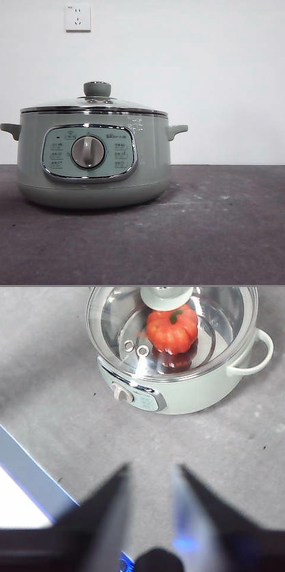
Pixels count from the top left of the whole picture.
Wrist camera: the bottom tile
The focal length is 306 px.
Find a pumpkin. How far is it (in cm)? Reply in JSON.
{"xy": [171, 330], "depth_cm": 45.6}
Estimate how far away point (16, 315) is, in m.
0.647
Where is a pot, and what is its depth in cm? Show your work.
Location: (202, 395)
Edge pixels: (96, 350), (258, 303)
Apparent size = sqrt((258 - 96)^2 + (350 - 303)^2) = 169 px
Actual size ≈ 22.5 cm
Distance from the camera = focal length * actual size / apparent size = 306 * 22.5 / 169 = 40.7 cm
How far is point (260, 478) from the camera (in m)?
0.459
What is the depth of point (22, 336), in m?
0.624
